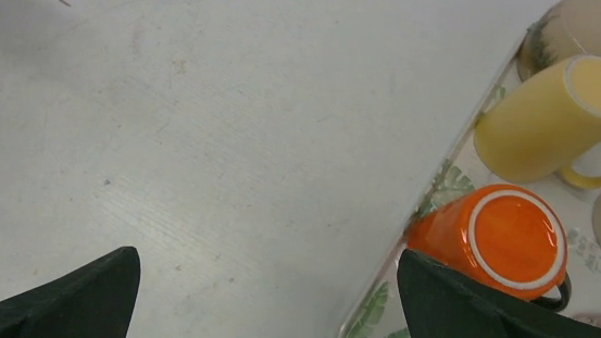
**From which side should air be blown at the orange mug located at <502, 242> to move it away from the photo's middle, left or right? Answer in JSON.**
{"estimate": "left"}

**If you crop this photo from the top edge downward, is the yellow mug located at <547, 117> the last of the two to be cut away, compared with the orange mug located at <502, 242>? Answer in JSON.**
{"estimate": "no"}

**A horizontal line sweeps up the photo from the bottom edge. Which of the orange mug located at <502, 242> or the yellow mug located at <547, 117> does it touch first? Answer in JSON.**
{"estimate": "the orange mug"}

